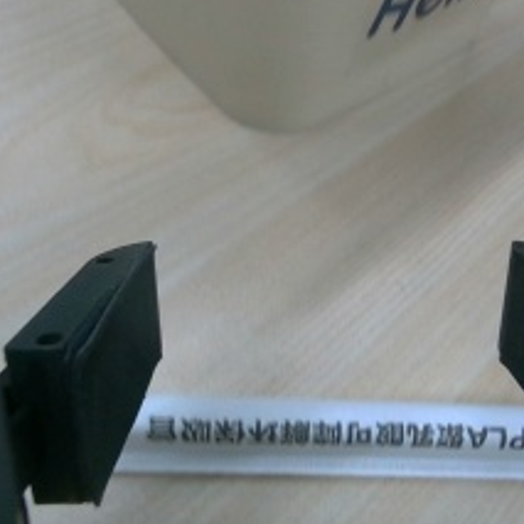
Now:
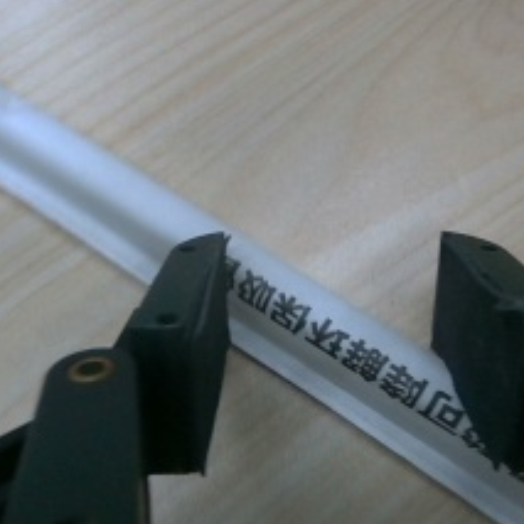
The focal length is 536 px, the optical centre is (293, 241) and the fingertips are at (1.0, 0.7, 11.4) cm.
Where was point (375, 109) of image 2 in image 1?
[10, 159]
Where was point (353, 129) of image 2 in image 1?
out of view
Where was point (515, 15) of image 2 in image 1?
[133, 101]
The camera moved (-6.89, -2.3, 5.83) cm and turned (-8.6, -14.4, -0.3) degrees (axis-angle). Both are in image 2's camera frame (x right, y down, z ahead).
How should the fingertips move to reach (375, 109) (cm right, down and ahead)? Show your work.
Same point in image 1: (10, 159)
Lens distortion: small
With the camera's turn undone = (10, 159) rotated by (8.6, 14.4, 0.3) degrees = (159, 84)
Shift in x = 159 − 375 = -216 px
Pixels from centre = 159 − 293 = -134 px
Depth = (focal length × move right − pixels from centre × move ahead) ÷ shift = (536 × (-6.89) − (-134) × 5.83) ÷ (-216) = (-3693.04 − (-781.22)) ÷ (-216) = -2911.82 ÷ (-216) = 13.5 cm
Right of the camera = (x − centre x) × depth ÷ focal length = (375 − 293) × 13.5 ÷ 536 = 2.1 cm
Down from the camera = (y − centre y) × depth ÷ focal length = (109 − 241) × 13.5 ÷ 536 = -3.3 cm
Offset = (right, down, depth) − fingertips = (2.1, -3.3, 13.5) − (1.0, 0.7, 11.4) = (1.1, -4.0, 2.1) cm
Between the fingers? no
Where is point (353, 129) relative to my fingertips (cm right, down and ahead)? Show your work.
Same point in image 1: out of view, so can't triangulate
Depth ≈ 13.2 cm
Right of the camera = (x − centre x) × depth ÷ focal length = (353 − 293) × 13.2 ÷ 536 = 1.5 cm
Down from the camera = (y − centre y) × depth ÷ focal length = (129 − 241) × 13.2 ÷ 536 = -2.8 cm
Offset = (right, down, depth) − fingertips = (1.5, -2.8, 13.2) − (1.0, 0.7, 11.4) = (0.5, -3.5, 1.8) cm
Between the fingers? no
